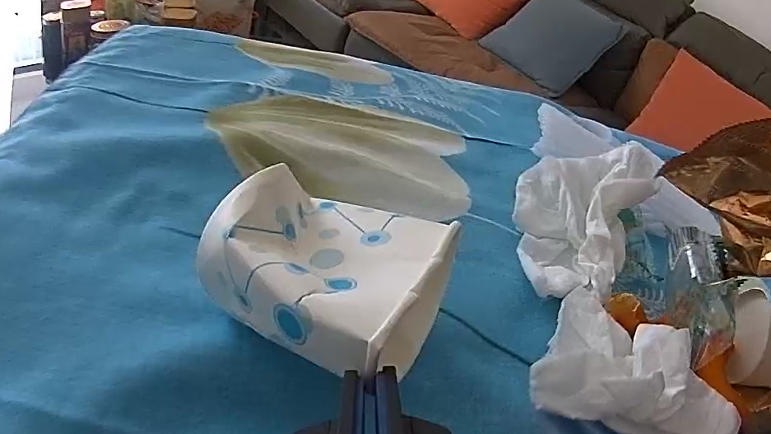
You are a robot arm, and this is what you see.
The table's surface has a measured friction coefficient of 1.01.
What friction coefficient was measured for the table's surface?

1.01

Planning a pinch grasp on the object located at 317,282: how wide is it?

7.5 centimeters.

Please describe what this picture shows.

A gripper holds a crumpled white paper cup with blue dots over a table covered in a blue cloth, with crumpled tissues and wrappers to the right and a sofa behind.

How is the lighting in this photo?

Daylight, brightest at the upper left

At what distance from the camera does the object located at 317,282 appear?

14.0 centimeters.

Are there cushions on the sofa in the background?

Yes, there are cushions on the sofa.

